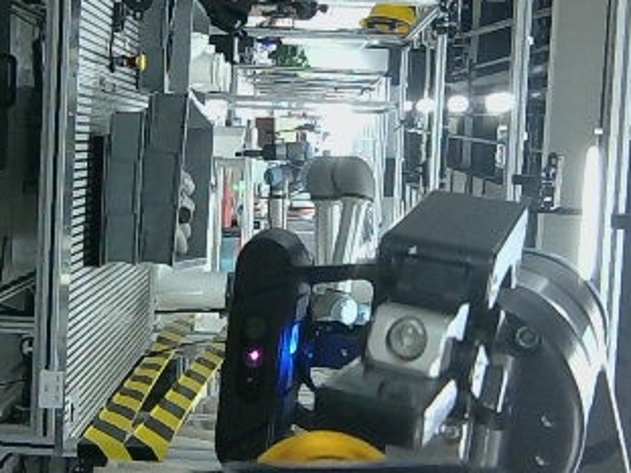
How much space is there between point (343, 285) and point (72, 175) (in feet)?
5.470

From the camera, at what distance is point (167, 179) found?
214.5 centimetres

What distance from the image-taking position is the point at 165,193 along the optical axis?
7.039 ft

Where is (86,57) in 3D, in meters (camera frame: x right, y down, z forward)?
(-0.492, -0.383, 1.982)

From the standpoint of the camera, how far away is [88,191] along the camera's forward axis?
6.710ft

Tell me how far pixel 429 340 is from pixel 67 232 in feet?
5.867

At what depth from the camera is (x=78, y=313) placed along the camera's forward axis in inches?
81.08

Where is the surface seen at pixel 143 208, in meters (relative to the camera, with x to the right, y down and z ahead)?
(-0.398, -0.065, 2.150)

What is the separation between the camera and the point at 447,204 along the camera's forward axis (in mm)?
250

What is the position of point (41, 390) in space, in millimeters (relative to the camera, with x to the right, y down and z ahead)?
(-578, 325, 1978)

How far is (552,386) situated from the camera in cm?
29.1

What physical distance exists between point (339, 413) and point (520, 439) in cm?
7.6

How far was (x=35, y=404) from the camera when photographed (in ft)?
6.528

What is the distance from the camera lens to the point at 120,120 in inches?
84.30

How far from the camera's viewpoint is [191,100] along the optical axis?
2261mm

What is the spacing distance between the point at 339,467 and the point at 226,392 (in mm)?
198

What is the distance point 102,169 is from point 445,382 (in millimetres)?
1961
